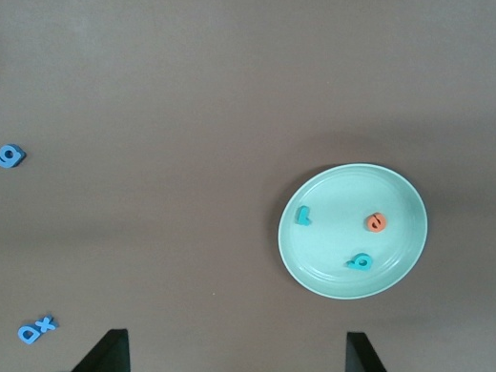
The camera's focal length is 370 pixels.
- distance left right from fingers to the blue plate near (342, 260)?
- Looks like 12.4 cm right.
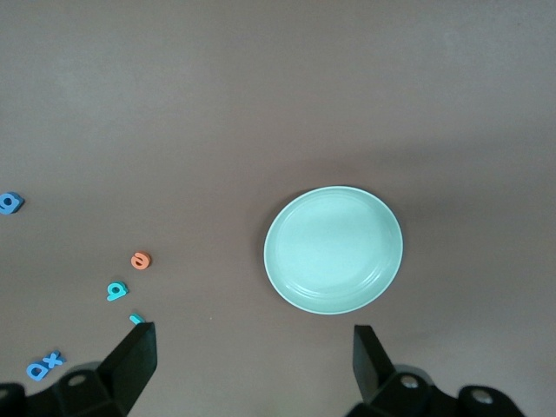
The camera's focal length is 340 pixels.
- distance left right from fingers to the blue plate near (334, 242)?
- Looks like 9.4 cm right.
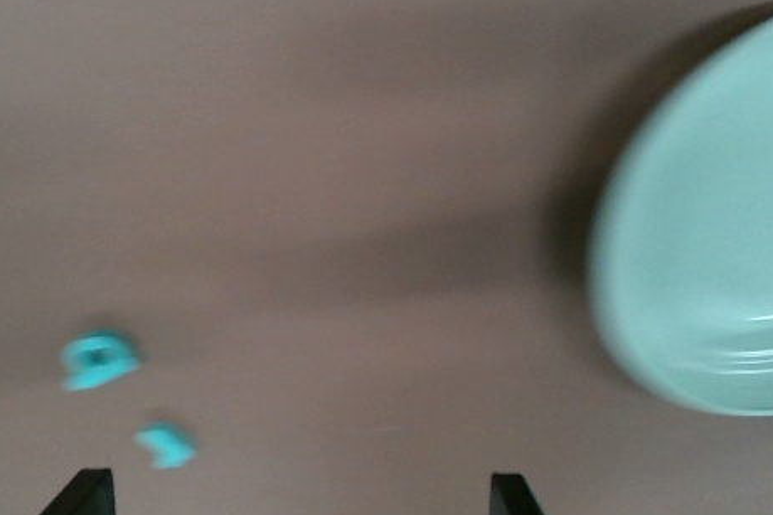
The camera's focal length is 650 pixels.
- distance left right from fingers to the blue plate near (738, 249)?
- Looks like 19.1 cm right.
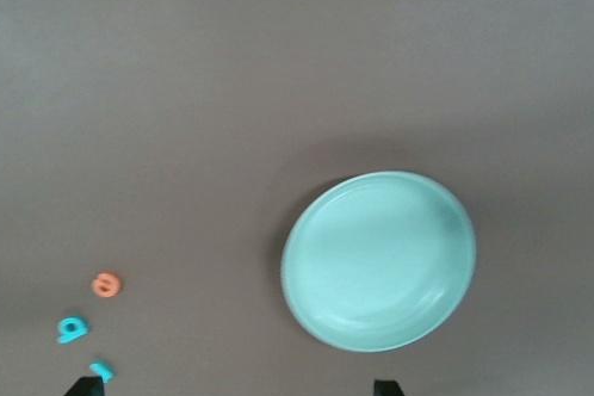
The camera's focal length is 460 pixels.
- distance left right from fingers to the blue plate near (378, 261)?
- Looks like 12.6 cm right.
